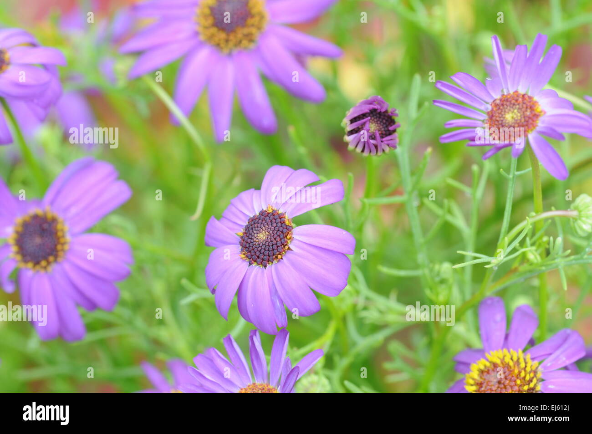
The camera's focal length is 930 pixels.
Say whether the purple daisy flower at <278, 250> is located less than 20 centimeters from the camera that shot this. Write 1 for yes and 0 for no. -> 1
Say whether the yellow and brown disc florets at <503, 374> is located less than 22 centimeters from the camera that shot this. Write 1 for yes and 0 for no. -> 1
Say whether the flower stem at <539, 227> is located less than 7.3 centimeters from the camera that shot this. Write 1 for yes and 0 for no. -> 0
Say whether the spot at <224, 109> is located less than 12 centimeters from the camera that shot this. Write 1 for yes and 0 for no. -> 0
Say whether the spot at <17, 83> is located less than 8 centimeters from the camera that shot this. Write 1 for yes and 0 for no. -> 0
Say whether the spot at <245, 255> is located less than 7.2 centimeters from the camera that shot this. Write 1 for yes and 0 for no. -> 0
